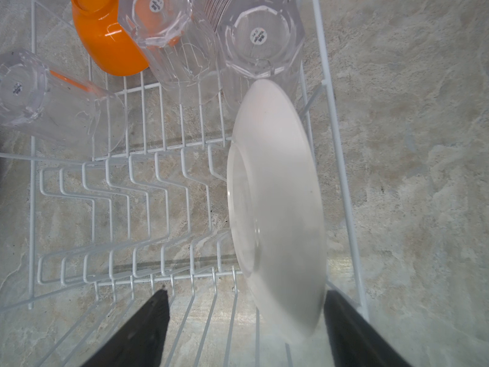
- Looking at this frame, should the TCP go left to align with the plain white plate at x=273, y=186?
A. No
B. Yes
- A
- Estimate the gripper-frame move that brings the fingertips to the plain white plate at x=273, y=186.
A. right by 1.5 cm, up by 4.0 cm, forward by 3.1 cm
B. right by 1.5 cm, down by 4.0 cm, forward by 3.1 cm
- A
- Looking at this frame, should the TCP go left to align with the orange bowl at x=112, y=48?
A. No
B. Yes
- B
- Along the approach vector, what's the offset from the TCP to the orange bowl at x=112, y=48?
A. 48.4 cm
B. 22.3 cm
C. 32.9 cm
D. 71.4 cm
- B
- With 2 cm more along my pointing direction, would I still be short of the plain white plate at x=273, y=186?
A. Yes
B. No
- A
